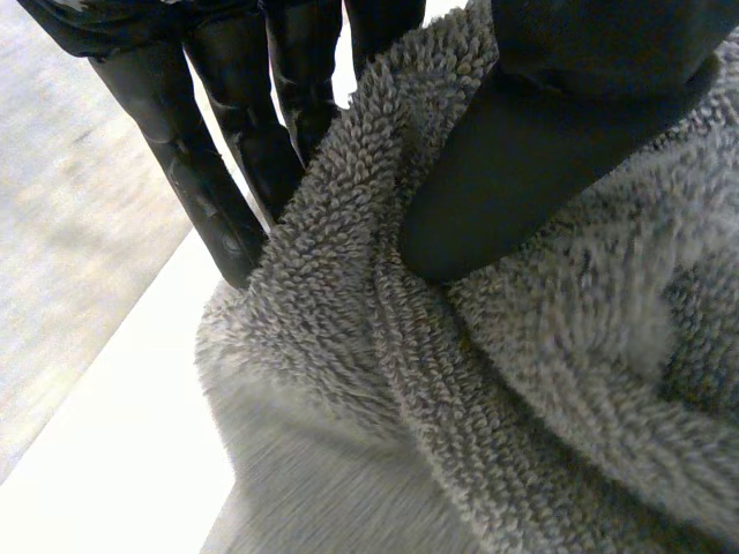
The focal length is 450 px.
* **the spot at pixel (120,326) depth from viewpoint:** 21.9 inches
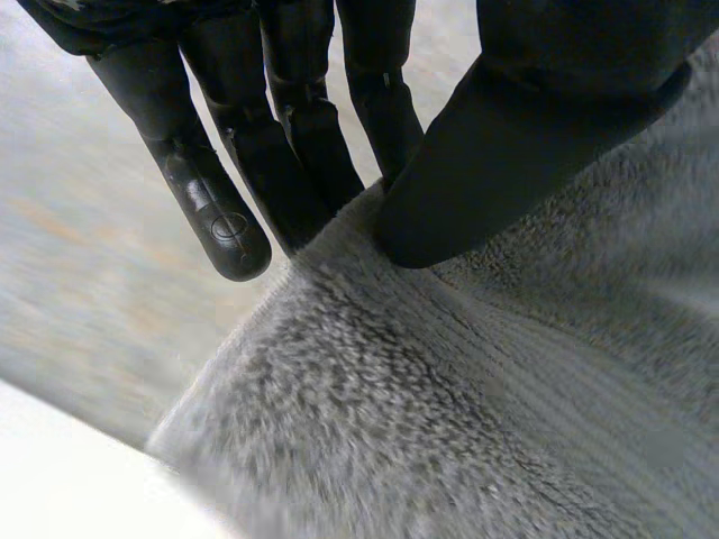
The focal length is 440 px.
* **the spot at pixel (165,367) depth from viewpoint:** 25.7 inches
